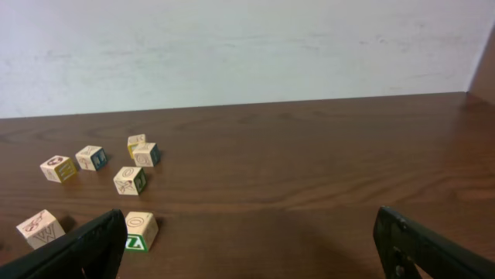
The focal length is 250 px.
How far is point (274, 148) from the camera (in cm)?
44.4
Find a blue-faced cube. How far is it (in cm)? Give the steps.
Position in the image: (91, 157)
Endpoints: (86, 146), (97, 169)
Size in pixels = √((97 − 86)² + (169 − 146)²) = 25 px
Actual size ≈ 4.3 cm
Distance = focal length × actual size / size in pixels = 250 × 4.3 / 25 = 43.0 cm
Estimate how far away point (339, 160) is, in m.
0.40
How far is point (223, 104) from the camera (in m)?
0.61
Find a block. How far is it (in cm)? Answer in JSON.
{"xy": [40, 229], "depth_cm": 27.8}
